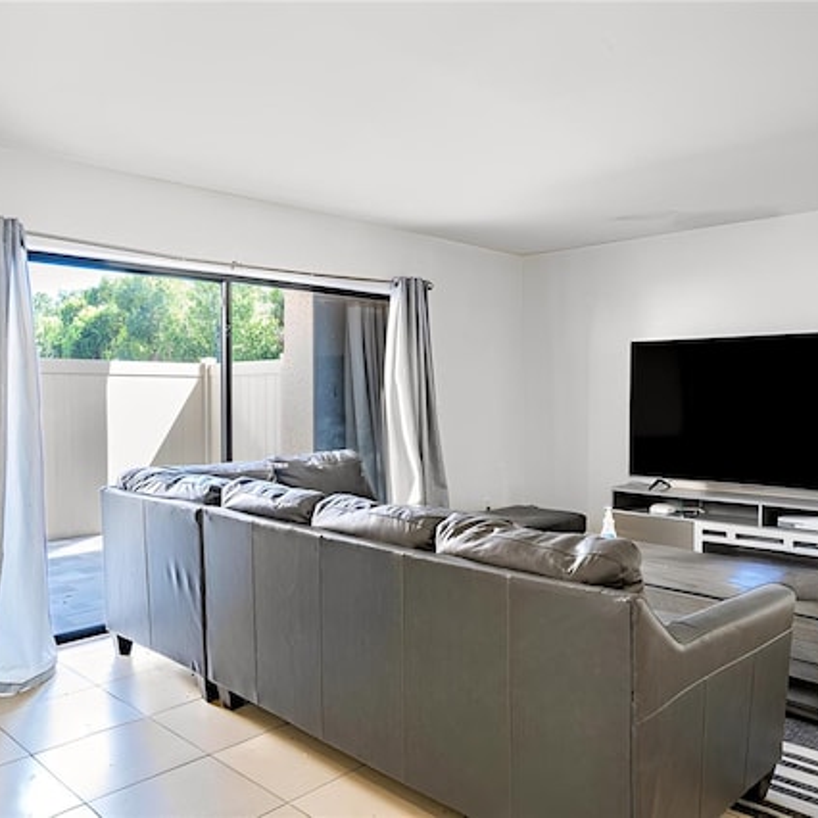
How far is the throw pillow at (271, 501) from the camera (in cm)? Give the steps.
Edges: (221, 490), (314, 509)
Real span ≈ 34.9 cm
Apparent span = √((314 − 221)² + (509 − 490)²) = 95 px
Focal length ≈ 740 px
Depth = focal length × real span / apparent span = 740 × 34.9 / 95 = 271.9 cm
